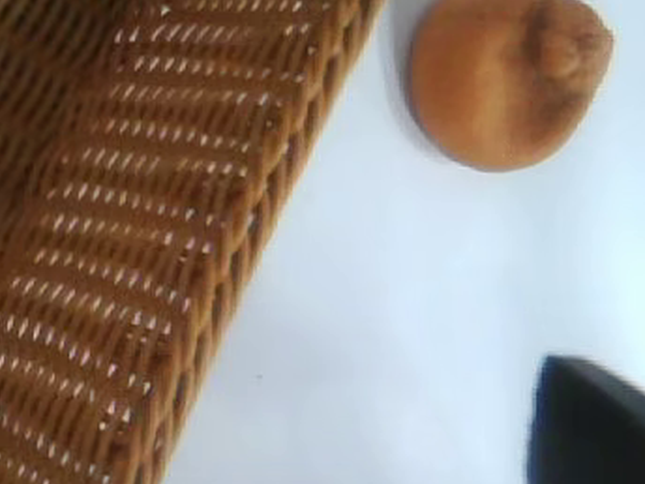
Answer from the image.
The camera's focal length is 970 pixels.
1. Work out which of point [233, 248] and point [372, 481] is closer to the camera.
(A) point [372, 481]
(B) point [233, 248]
B
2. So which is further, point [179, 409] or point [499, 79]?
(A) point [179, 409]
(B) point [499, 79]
B
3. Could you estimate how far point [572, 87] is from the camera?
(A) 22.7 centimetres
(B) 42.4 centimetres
B
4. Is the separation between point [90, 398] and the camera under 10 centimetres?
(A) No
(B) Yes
A
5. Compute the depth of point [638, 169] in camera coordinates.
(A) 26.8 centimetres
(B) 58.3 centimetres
B
